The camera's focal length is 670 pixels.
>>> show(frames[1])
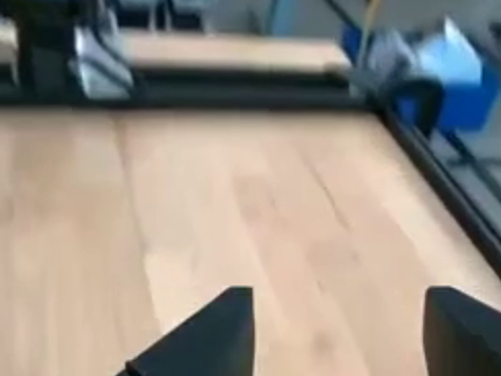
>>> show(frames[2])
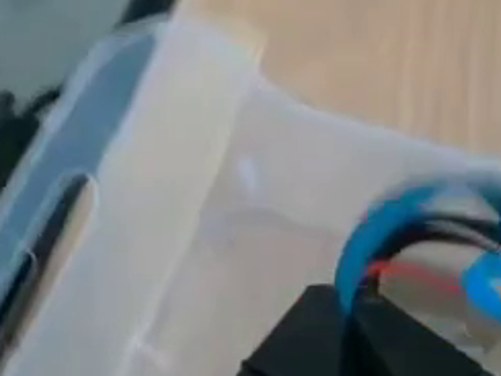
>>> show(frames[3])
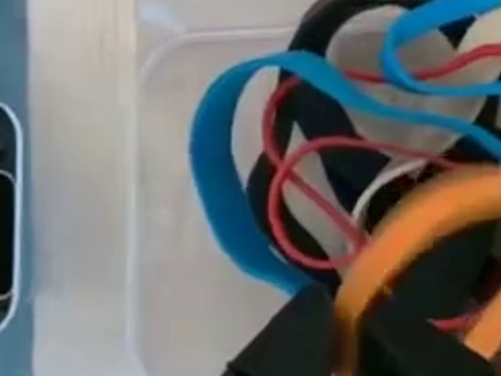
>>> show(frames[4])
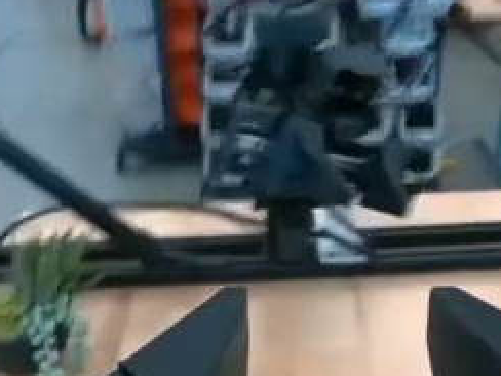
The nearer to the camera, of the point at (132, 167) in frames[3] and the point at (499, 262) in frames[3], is the point at (499, 262) in frames[3].
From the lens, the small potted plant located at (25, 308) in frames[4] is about fifty-nine centimetres away.
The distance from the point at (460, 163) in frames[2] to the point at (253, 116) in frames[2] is seven centimetres.
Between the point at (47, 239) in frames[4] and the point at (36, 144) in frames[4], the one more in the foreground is the point at (47, 239) in frames[4].
